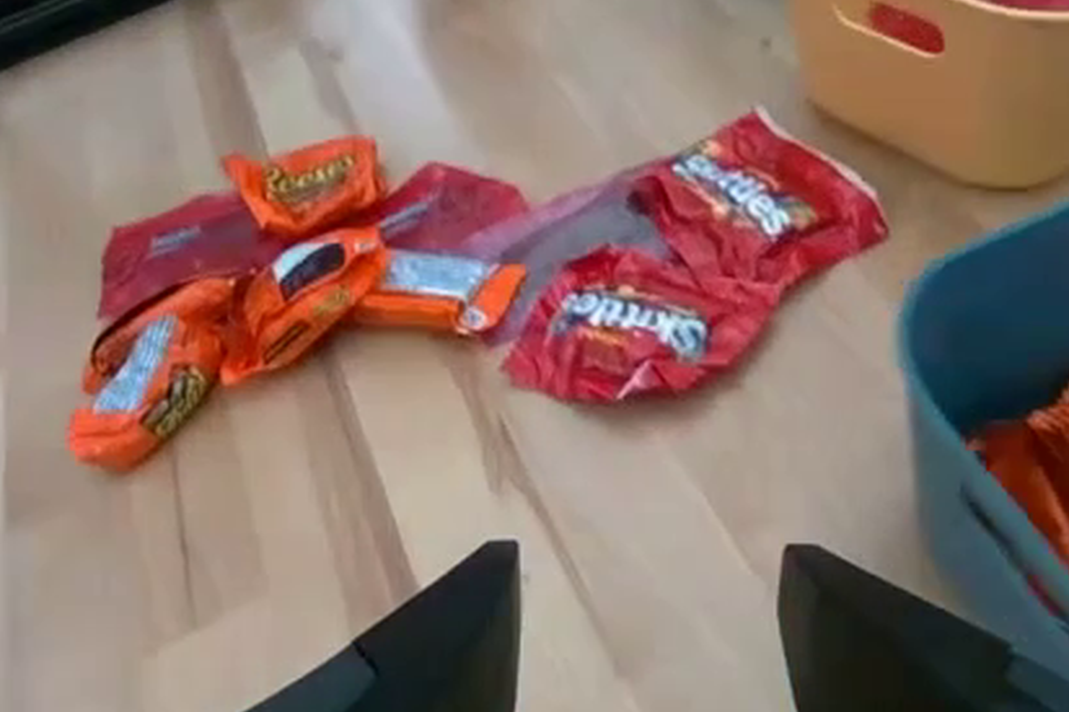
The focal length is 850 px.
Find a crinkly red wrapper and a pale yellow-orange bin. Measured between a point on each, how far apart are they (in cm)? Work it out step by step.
Crinkly red wrapper: pixel (638, 327), depth ~ 29.1 cm
Pale yellow-orange bin: pixel (1000, 107), depth ~ 27.7 cm
Difference across the image ~ 13.9 cm
Depth difference = 29.1 - 27.7 = 1.4 cm
Total distance = sqrt(difference across the image**2 + depth difference**2) = sqrt(13.9**2 + 1.4**2) = 14.0 cm
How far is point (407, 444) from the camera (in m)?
0.30
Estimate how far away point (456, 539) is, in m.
0.28
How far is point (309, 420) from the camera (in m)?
0.32
